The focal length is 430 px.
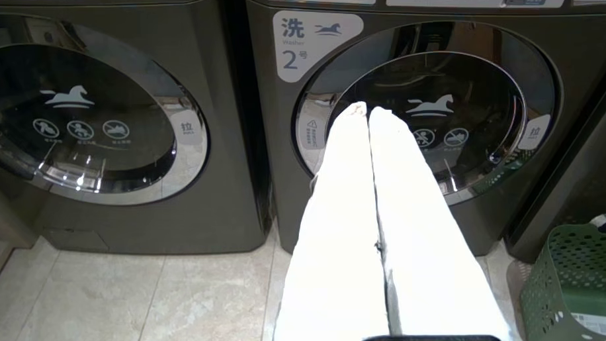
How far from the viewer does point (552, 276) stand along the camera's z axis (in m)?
1.01

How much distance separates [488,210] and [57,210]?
1150 millimetres

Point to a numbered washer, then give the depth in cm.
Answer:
[427, 125], 90.3 cm

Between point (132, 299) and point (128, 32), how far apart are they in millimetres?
856

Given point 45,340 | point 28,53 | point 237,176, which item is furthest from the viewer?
point 45,340

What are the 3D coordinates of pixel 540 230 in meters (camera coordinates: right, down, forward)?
(0.673, 0.170, 1.208)

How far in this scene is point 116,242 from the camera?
1.34 metres

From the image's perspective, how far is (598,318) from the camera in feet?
3.95

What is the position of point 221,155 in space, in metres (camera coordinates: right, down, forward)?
(-0.186, -0.035, 1.030)

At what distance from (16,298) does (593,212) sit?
1620 mm

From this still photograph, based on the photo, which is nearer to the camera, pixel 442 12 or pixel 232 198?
pixel 442 12

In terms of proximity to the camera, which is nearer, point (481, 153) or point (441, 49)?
point (441, 49)

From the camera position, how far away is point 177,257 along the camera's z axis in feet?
4.58

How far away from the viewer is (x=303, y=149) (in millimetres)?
967

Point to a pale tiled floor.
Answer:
(122, 310)

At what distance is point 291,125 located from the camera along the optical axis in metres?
0.92

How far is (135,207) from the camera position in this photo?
1.18m

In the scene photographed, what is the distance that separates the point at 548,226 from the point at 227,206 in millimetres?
880

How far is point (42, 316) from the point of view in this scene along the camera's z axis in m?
1.31
